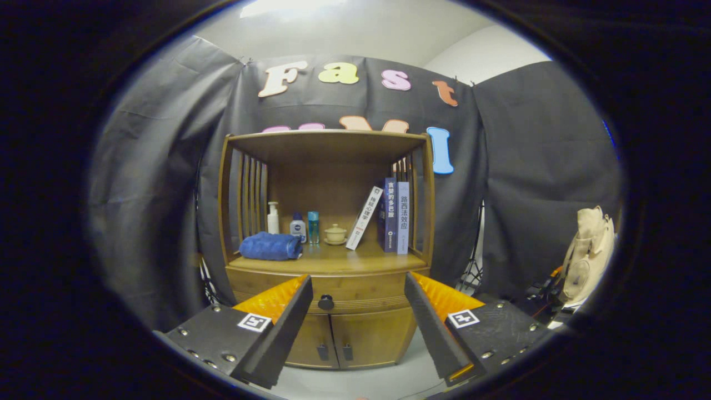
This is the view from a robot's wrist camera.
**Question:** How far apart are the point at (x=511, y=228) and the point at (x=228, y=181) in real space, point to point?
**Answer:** 137.3 centimeters

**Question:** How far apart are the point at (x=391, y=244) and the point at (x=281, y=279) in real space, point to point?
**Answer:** 35.3 centimeters

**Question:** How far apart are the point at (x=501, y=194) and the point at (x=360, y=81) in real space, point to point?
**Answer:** 114.2 centimeters

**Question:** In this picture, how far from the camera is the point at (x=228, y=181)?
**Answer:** 38.5 centimeters

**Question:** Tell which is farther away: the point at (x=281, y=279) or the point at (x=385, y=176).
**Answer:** The point at (x=385, y=176)

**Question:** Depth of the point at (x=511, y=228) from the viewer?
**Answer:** 82.3 centimeters

